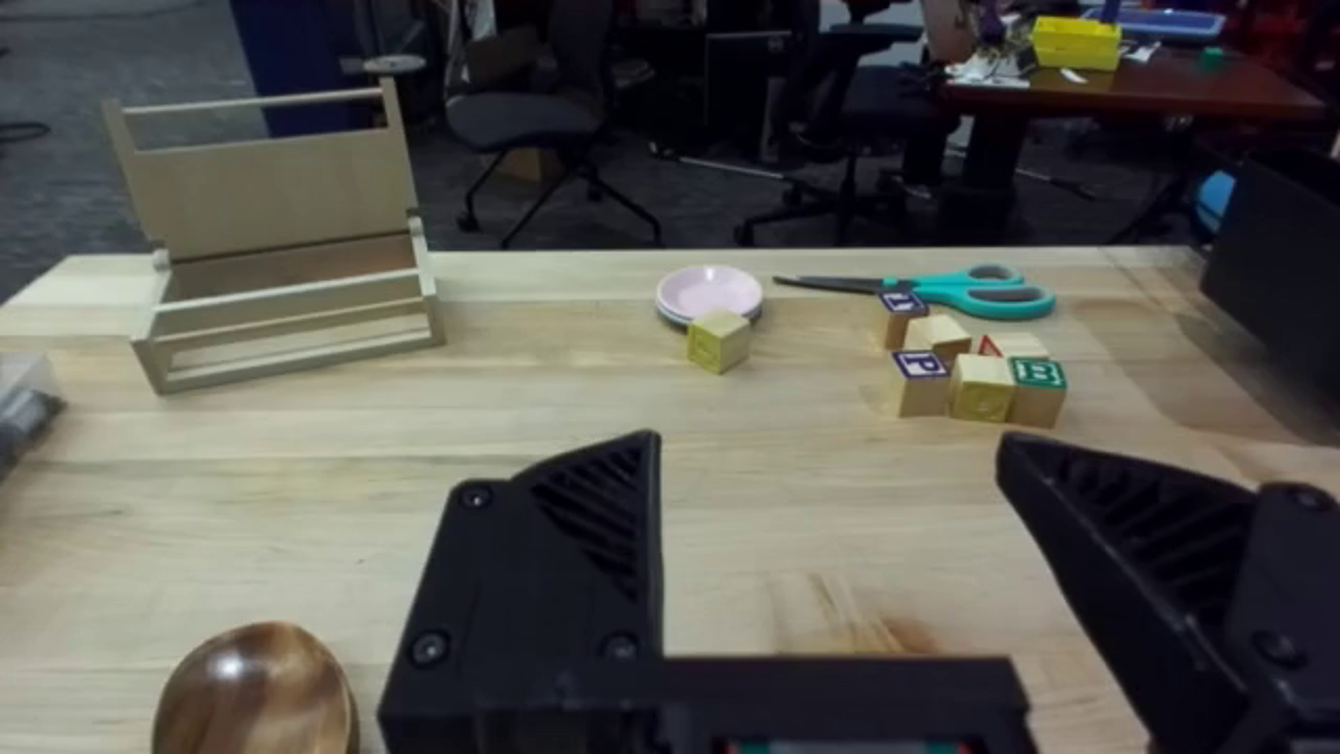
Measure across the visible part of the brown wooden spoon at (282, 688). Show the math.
Actual span ~ 7.1 cm
Edges: (164, 688), (350, 688)
Apparent span = 350 - 164 = 186 px
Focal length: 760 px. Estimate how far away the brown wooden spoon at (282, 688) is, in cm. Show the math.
Distance from the camera = focal length * actual span / apparent span = 760 * 7.1 / 186 = 29.0 cm
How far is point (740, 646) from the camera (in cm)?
34.3
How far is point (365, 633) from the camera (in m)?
0.348
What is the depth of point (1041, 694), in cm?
32.3
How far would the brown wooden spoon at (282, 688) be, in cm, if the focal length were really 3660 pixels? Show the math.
Distance from the camera = focal length * actual span / apparent span = 3660 * 7.1 / 186 = 139.7 cm
